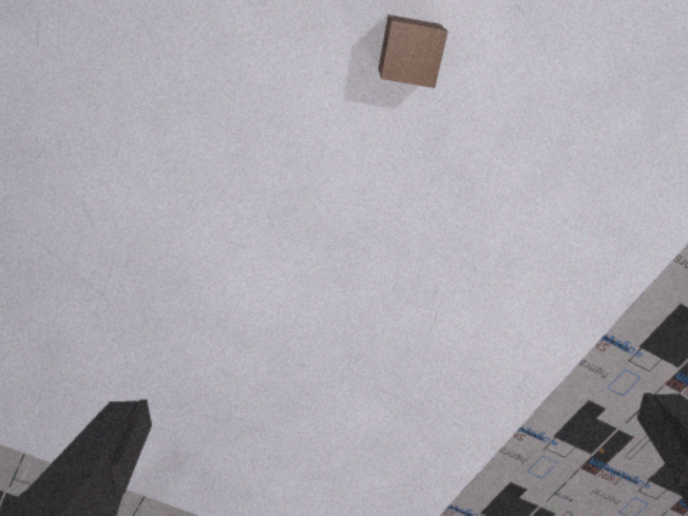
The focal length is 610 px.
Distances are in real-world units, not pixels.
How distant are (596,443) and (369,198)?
1.302 meters

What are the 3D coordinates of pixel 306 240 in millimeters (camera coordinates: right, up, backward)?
(-20, 9, -317)

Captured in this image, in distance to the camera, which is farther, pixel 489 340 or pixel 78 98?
pixel 489 340

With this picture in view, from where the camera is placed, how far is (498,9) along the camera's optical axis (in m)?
0.266

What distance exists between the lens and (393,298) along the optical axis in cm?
33.4

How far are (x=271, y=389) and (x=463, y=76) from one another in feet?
0.672

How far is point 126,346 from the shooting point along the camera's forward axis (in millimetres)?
347

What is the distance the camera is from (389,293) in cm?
33.2

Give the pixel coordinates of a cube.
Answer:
[412,50]

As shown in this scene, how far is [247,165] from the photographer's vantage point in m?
0.298

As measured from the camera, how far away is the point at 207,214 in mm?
310

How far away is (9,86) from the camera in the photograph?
0.921 ft

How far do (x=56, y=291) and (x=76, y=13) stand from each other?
144 mm

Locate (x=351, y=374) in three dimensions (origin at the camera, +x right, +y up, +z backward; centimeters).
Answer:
(0.5, -6.8, -35.8)

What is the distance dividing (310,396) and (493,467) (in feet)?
3.908

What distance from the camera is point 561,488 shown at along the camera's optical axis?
4.770 ft
